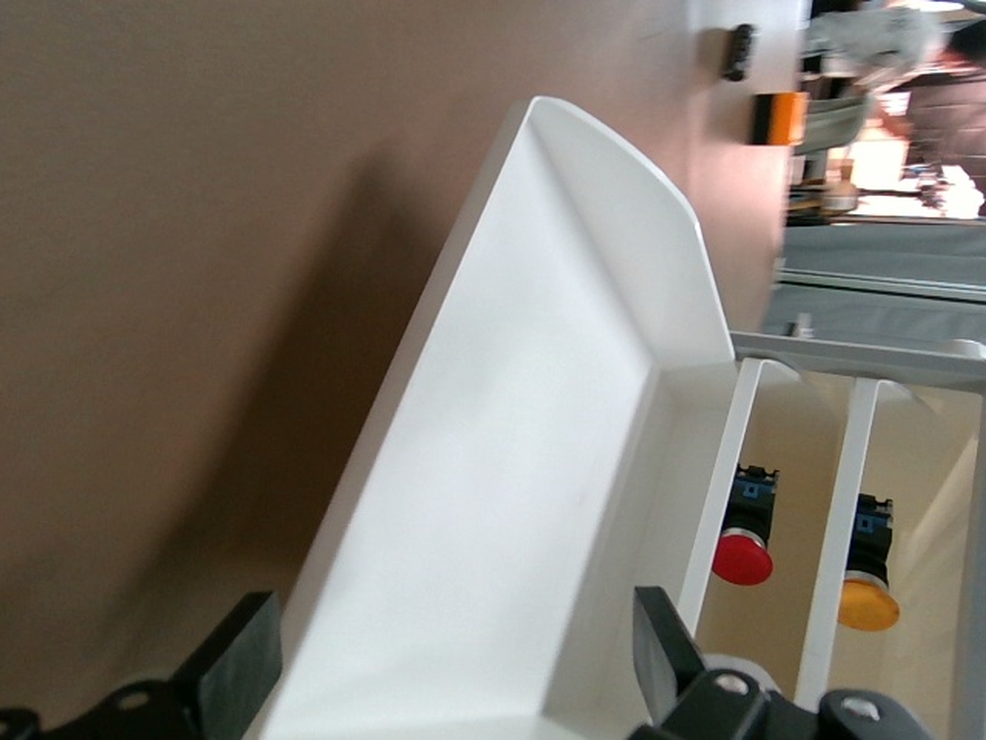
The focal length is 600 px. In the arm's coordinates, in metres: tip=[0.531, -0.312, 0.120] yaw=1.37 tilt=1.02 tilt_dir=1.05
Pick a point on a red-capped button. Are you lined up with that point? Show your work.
Red-capped button: at (744, 563)
Going straight down, the gripper lands at: (346, 551)
Gap right in the image ≈ 0.217 m
Gap up in the image ≈ -0.114 m
Image right, in the arm's axes = (cos(yaw), sin(yaw)) = (cos(1.37), sin(1.37)) = (0.199, 0.980)
Image up, in the arm's axes = (-sin(yaw), cos(yaw)) = (-0.980, 0.199)
Move = gap right * image right + gap up * image up = 0.217 * (0.199, 0.980) + (-0.114) * (-0.980, 0.199) = (0.155, 0.190) m
New position = tip + move = (0.531, -0.312) + (0.155, 0.190) = (0.686, -0.122) m
Length of the move = sqrt(0.155^2 + 0.190^2) = 0.245 m
Lined up (within 0.02 m)? 0.245 >= 0.02, so no
